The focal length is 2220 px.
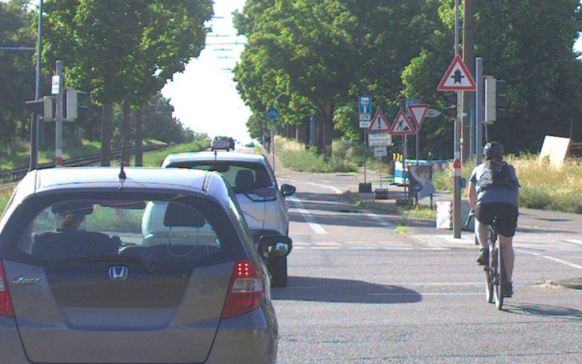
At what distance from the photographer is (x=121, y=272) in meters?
11.0

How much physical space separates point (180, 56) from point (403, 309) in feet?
172

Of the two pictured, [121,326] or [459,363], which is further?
[459,363]

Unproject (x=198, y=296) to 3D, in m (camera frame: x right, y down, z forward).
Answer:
(-0.46, 0.56, 11.05)

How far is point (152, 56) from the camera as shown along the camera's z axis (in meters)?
64.3

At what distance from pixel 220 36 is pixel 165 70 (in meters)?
2.48

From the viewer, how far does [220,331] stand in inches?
435

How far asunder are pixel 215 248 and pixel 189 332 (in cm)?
148

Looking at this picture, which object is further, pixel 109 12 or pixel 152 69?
pixel 152 69

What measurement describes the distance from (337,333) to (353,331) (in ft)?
0.99

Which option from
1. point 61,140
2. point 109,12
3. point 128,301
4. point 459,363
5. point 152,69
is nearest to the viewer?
point 128,301

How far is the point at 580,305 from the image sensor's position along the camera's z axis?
78.9ft

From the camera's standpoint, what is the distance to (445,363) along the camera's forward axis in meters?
17.8

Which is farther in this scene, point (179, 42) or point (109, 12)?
point (179, 42)

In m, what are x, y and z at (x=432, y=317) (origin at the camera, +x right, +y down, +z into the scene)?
(1.43, 1.36, 22.48)

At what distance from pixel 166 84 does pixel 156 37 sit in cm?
1162

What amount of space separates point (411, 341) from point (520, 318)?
292cm

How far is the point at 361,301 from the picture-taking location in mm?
24435

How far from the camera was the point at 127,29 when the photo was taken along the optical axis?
62679 mm

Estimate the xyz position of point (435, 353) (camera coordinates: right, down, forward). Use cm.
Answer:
(121, 143, 1863)

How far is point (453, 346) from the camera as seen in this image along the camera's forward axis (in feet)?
63.6

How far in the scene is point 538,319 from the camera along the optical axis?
2222 centimetres

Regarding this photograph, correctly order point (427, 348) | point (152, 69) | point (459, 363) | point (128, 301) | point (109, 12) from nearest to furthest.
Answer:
point (128, 301) < point (459, 363) < point (427, 348) < point (109, 12) < point (152, 69)
